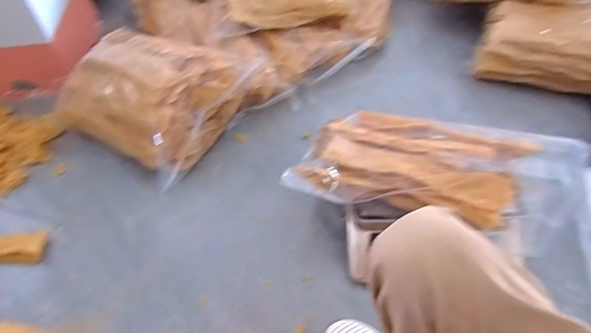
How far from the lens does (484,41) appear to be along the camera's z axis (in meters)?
1.19

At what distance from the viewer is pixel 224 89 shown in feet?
3.30

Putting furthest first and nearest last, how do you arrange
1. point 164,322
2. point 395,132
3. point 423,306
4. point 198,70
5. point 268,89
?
point 268,89 > point 198,70 > point 395,132 > point 164,322 > point 423,306

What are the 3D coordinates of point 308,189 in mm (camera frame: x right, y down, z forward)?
(23, 43, 750)

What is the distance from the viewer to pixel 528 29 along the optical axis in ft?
3.62

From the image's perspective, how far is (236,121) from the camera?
107.2cm

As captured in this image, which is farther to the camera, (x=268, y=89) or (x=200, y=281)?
(x=268, y=89)

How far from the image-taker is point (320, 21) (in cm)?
116.5

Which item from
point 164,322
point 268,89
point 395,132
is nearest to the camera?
point 164,322

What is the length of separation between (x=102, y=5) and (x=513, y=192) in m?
1.47

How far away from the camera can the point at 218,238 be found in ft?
2.87

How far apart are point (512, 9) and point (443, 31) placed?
24.1cm

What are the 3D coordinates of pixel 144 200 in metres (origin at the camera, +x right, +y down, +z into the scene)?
(-0.362, 0.082, 0.932)

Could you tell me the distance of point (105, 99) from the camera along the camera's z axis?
94.0 centimetres

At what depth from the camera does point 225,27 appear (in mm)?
1083

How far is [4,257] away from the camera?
2.616ft

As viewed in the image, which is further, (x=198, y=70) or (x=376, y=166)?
(x=198, y=70)

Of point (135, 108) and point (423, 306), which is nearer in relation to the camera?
point (423, 306)

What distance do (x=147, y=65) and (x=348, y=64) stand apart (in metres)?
0.57

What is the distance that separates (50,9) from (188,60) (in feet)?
1.50

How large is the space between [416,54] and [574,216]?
2.332ft

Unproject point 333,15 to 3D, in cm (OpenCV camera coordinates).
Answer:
(10.3, -42.3, 117.1)

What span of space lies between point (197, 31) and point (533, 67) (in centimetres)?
88.3
